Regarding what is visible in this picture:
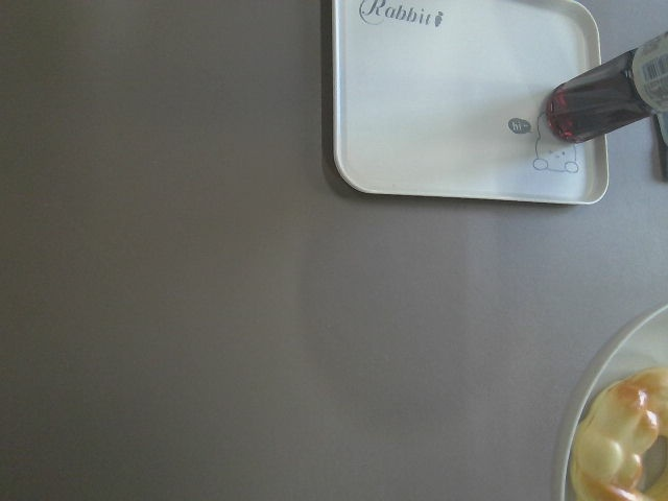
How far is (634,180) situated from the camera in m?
0.534

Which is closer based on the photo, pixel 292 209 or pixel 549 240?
pixel 292 209

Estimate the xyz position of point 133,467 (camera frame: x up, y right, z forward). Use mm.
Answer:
(-147, -139, 334)

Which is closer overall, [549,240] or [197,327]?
[197,327]

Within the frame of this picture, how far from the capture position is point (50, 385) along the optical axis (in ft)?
1.054

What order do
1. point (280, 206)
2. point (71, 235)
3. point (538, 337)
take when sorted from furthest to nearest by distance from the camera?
1. point (538, 337)
2. point (280, 206)
3. point (71, 235)

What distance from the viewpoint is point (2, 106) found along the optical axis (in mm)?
327

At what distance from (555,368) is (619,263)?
14.0cm

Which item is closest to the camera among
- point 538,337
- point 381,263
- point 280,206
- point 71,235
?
point 71,235

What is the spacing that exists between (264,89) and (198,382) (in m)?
0.235

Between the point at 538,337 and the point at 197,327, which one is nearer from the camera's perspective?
the point at 197,327

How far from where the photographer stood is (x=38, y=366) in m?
0.320

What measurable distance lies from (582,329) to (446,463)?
0.199m

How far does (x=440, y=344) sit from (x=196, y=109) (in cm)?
28.3

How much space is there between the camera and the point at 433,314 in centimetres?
43.0

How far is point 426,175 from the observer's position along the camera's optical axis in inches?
17.19

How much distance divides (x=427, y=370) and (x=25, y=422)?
0.302 meters

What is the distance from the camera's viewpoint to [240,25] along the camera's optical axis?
1.284 feet

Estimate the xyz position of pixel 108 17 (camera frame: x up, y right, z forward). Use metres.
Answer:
(0.174, -0.167, 0.356)

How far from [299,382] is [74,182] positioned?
21.9 cm

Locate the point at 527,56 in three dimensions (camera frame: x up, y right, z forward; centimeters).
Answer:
(20.0, 19.6, 49.2)

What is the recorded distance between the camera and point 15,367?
31.5cm

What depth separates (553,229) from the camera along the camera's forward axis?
48.8cm
